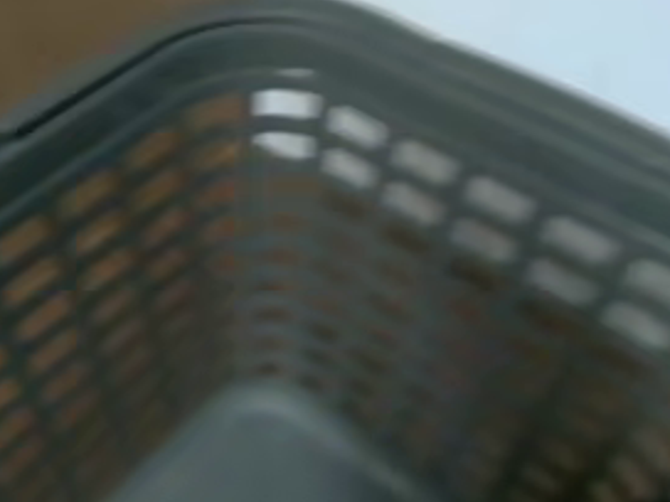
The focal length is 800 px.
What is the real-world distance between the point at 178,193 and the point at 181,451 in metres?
0.174

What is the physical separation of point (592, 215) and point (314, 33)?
0.130 metres

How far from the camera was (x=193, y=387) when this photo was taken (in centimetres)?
45.9

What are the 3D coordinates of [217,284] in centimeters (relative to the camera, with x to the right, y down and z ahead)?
(-6.3, 1.8, 42.1)

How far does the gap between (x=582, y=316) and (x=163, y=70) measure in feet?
0.639

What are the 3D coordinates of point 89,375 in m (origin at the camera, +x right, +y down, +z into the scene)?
(-0.118, 0.059, 0.370)

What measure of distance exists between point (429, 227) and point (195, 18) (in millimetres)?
134

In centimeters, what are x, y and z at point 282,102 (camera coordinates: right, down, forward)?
(-2.4, -6.5, 35.2)

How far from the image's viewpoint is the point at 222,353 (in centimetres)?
46.0

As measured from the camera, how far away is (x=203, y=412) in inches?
18.67

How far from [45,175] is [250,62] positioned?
0.336 ft

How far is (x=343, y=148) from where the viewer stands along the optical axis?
1.161ft

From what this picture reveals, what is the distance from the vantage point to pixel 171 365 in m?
0.427

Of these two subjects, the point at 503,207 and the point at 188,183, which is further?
the point at 188,183

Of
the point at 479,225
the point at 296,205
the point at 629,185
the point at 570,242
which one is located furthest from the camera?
the point at 296,205

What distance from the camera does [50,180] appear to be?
296 millimetres

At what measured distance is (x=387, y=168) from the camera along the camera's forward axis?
34.6 cm

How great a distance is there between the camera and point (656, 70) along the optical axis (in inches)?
18.19

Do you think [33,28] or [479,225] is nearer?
[479,225]

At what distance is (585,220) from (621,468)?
0.117 m

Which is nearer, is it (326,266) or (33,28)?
(326,266)

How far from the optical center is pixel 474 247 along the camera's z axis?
0.345m

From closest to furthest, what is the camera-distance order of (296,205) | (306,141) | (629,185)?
1. (629,185)
2. (306,141)
3. (296,205)
